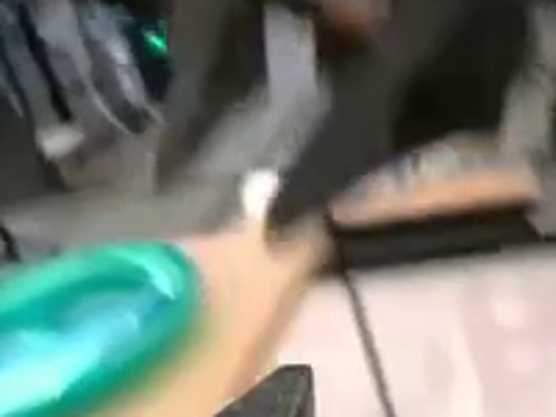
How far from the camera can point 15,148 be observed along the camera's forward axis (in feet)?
12.370

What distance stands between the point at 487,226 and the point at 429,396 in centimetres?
21.4

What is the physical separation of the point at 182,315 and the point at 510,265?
0.366 m

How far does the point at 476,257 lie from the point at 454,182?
5.32 inches

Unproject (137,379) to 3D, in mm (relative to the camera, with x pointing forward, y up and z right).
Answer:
(380, -72, -57)

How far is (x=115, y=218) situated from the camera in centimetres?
365.0

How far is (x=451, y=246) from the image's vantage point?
2.389ft

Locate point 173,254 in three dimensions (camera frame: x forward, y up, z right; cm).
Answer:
(44.8, -2.3, -4.9)

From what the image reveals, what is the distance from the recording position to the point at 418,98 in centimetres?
21.5

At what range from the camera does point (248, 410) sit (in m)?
0.092

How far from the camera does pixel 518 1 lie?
22.2 cm

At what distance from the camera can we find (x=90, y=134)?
463.8 centimetres

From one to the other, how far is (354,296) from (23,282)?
317 mm

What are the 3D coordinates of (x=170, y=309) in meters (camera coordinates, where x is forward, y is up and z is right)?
(0.404, -0.045, -0.046)

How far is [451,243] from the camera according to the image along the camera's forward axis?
0.728m

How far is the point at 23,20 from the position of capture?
14.557 ft
